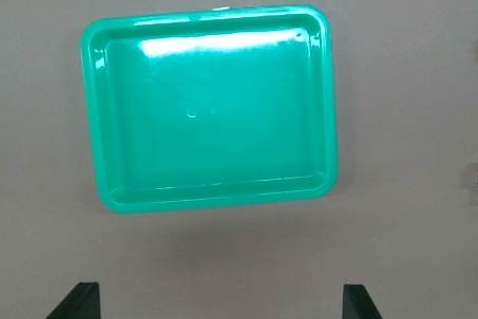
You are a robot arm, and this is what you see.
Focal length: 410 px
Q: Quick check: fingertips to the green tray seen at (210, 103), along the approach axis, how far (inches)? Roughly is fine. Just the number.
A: 17
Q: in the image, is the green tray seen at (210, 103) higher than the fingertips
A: yes
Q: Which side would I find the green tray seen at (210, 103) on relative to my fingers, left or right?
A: left
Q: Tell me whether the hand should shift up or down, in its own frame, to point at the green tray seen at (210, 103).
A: up
